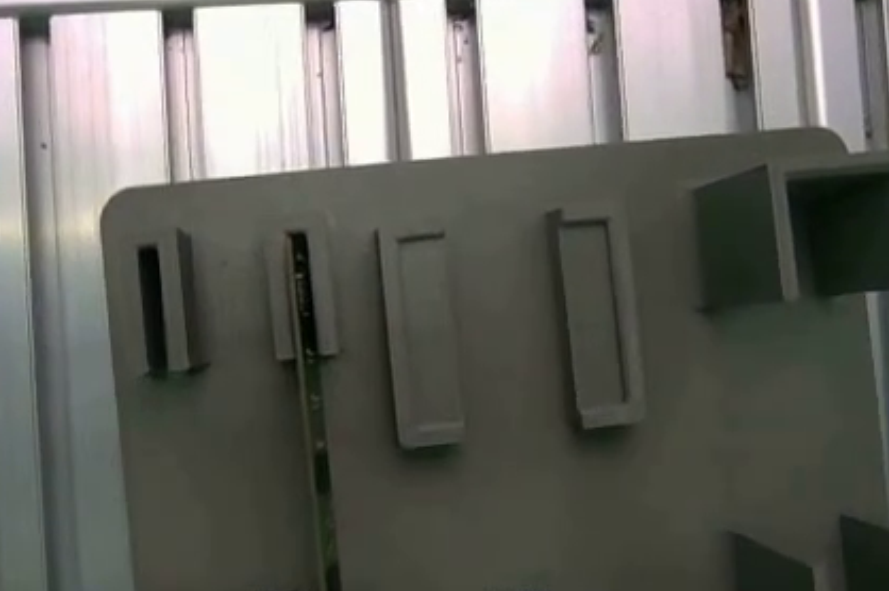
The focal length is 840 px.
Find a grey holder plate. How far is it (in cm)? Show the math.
Location: (581, 466)
Opposite edges: (130, 513), (879, 444)
Apparent size = sqrt((879 - 130)**2 + (513 - 444)**2) = 752 px
Physical size ~ 20.6 cm
Depth = focal length * physical size / apparent size = 840 * 20.6 / 752 = 23.0 cm
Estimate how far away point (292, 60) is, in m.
0.236
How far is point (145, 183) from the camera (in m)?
0.234
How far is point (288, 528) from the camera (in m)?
0.224
